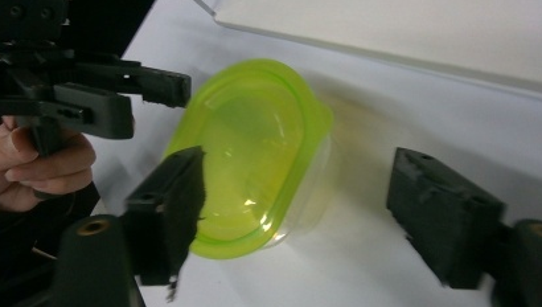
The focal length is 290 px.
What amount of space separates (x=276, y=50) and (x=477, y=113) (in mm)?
155

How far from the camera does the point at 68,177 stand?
8.75 inches

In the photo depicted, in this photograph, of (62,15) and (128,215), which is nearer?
(128,215)

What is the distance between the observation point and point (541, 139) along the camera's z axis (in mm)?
123

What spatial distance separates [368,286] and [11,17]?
10.41 inches

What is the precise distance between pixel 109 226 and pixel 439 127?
153mm

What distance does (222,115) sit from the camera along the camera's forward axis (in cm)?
16.4

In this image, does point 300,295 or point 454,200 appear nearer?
point 454,200

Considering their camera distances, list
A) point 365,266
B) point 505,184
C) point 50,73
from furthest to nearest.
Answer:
point 50,73, point 365,266, point 505,184

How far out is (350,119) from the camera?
180mm

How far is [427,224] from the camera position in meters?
0.081

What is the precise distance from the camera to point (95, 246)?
2.34 inches

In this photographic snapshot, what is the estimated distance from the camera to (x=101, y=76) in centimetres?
20.3

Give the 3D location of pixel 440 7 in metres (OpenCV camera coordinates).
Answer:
(0.091, -0.078, 0.154)

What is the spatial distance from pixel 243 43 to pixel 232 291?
0.215m

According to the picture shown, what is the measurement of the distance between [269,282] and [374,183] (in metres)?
0.089

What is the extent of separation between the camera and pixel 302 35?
0.695 feet

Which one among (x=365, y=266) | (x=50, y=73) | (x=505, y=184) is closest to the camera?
(x=505, y=184)

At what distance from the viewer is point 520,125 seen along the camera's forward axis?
5.09 inches

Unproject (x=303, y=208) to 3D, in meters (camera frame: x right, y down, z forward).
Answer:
(0.020, 0.034, 0.180)

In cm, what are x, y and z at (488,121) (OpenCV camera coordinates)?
(10.3, -1.5, 13.7)

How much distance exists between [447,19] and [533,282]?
14.0cm

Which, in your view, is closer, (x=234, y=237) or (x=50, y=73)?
(x=234, y=237)
